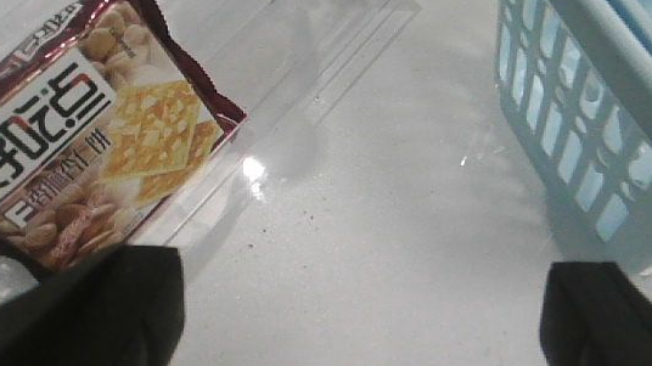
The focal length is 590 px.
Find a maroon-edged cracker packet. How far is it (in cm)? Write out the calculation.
Location: (102, 114)
Edges: (18, 46), (146, 216)
Apparent size = √((146 - 18)² + (216 - 46)²) = 213 px
Real size ≈ 11.4 cm
Depth = focal length · real size / apparent size = 590 · 11.4 / 213 = 31.6 cm
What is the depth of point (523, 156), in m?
0.39
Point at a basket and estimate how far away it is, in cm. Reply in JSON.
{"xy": [630, 66], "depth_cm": 19.9}
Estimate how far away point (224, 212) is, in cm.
37.9
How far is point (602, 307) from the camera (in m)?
0.09
